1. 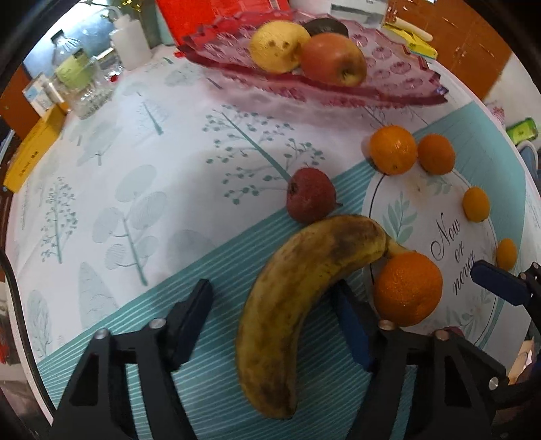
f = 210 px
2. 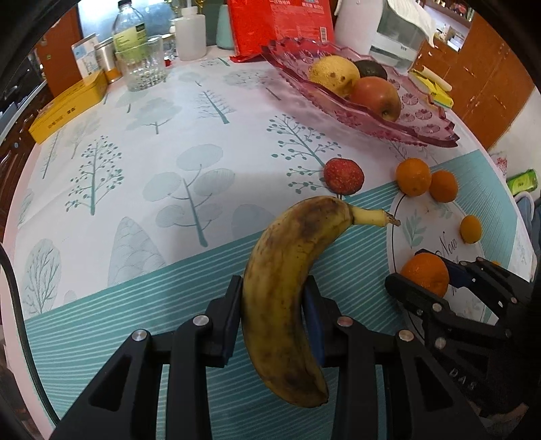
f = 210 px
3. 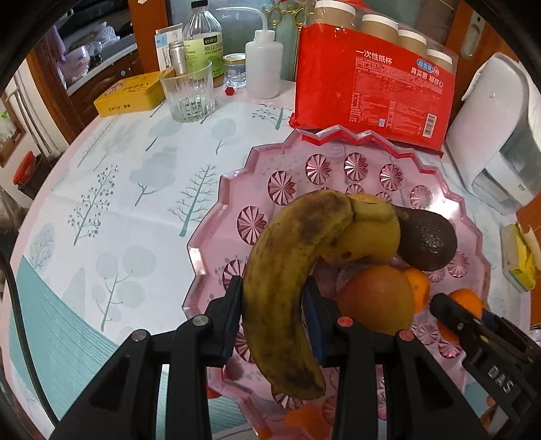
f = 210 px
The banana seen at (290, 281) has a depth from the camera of 10 centimeters.
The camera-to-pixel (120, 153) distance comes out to 25 centimeters.
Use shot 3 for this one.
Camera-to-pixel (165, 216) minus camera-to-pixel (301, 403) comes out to 11 centimeters.
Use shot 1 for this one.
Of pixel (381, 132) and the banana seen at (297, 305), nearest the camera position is the banana seen at (297, 305).
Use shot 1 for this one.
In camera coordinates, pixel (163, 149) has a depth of 16 centimeters.
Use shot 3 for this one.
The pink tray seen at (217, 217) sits 13 centimeters from the camera.
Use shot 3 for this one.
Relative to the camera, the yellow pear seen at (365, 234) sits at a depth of 13 centimeters.
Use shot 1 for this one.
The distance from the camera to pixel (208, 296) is 11 centimeters.
